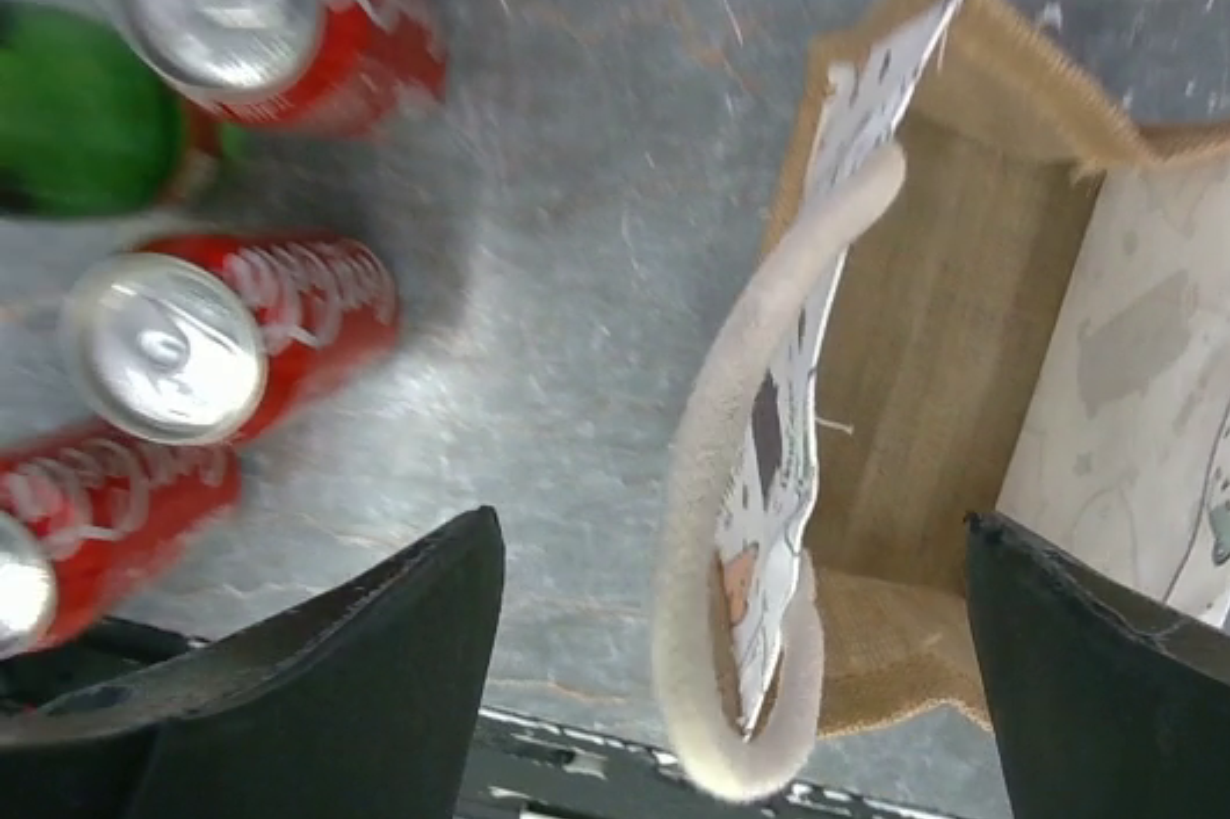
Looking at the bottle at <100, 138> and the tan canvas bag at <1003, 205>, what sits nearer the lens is the bottle.
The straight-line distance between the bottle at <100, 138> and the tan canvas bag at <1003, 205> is 31.5 cm.
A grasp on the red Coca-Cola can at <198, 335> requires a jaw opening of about 6.0 cm.
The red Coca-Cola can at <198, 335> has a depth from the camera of 25.3 cm.
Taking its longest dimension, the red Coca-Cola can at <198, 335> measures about 11.0 cm.
